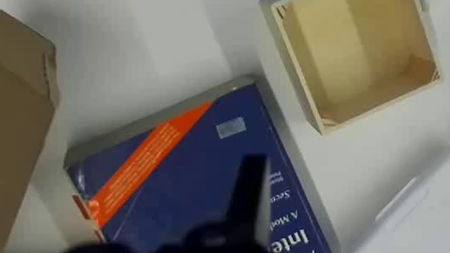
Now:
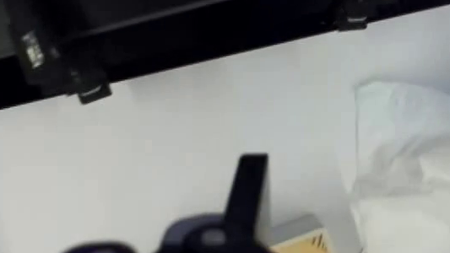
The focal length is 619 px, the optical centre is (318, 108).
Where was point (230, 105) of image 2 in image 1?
out of view
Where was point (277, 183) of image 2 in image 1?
out of view
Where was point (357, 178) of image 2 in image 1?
out of view
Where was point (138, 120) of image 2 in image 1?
out of view
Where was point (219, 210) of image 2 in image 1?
out of view
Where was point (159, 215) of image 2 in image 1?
out of view
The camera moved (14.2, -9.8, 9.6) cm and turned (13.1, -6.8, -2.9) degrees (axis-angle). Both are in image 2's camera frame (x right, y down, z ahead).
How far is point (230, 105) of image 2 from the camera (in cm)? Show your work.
In image 1: out of view, so can't triangulate
Depth ~ 52.0 cm
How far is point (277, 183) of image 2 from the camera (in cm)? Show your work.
In image 1: out of view, so can't triangulate
Depth ~ 52.5 cm
